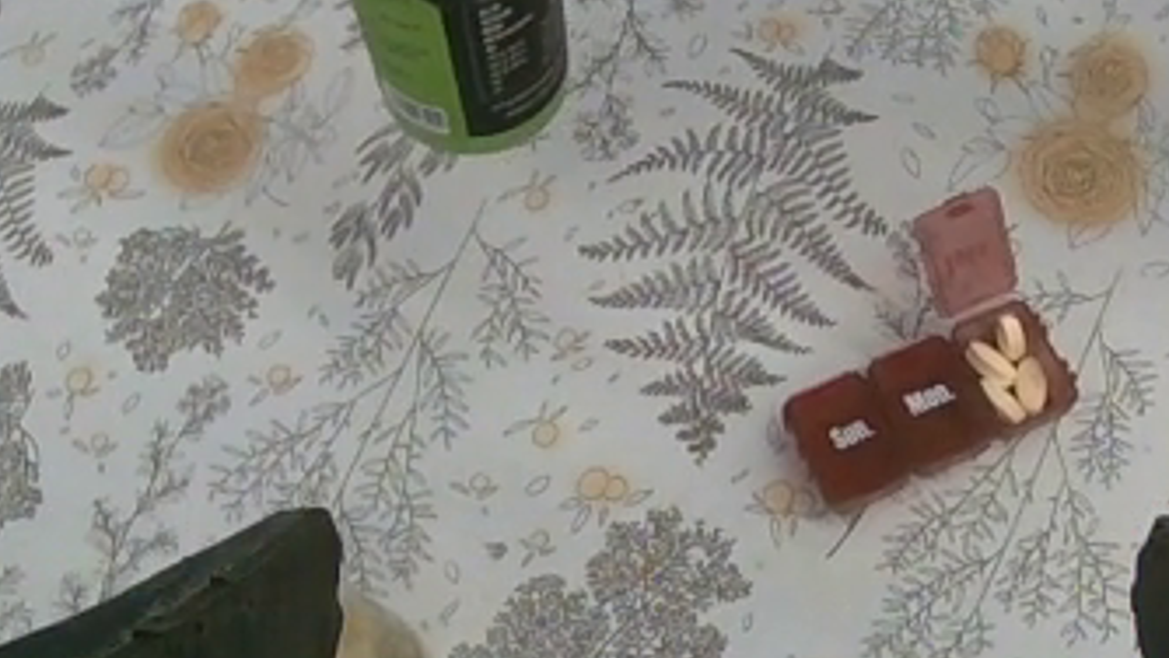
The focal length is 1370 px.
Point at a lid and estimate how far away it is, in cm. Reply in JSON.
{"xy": [967, 257], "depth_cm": 41.9}
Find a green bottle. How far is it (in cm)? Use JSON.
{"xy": [470, 71], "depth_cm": 32.0}
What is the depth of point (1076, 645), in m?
0.411
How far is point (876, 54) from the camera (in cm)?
49.5
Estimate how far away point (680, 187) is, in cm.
48.1
